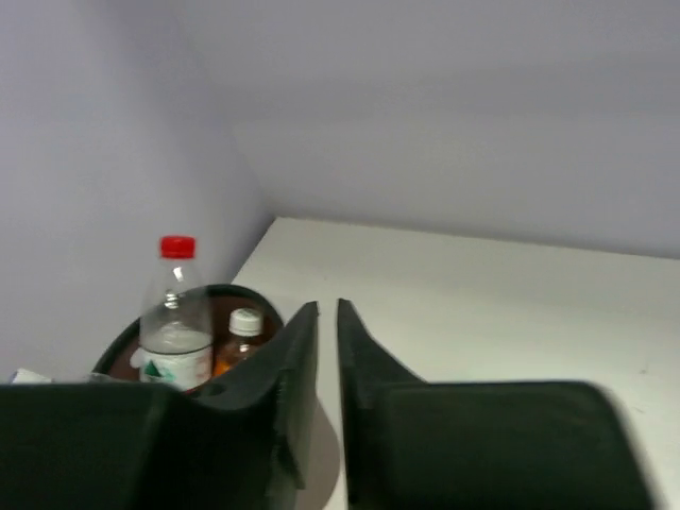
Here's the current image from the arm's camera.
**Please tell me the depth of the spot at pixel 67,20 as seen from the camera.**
about 20.2 inches

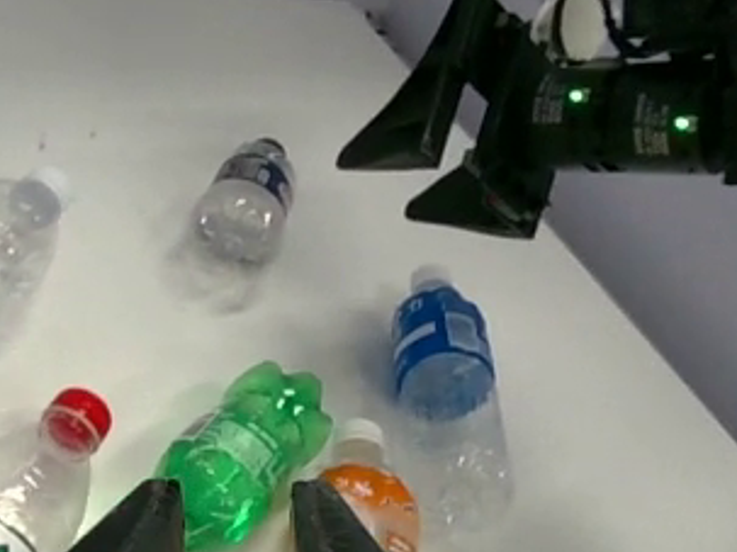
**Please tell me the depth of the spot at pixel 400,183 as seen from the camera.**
about 33.0 inches

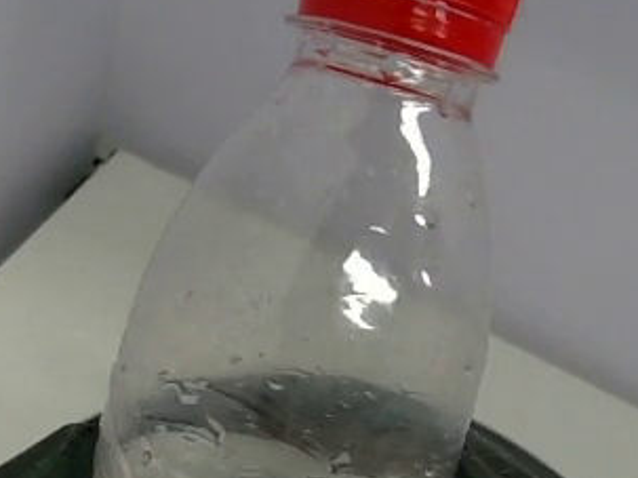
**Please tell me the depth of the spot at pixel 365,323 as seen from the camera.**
about 4.3 inches

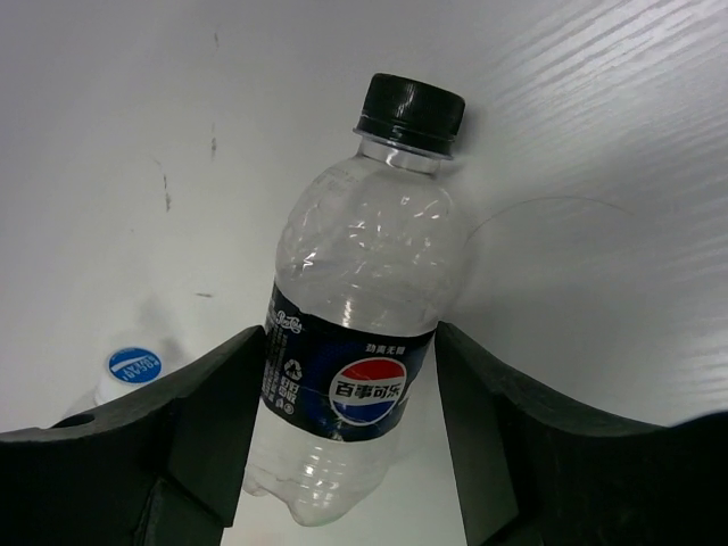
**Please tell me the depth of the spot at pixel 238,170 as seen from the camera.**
about 7.9 inches

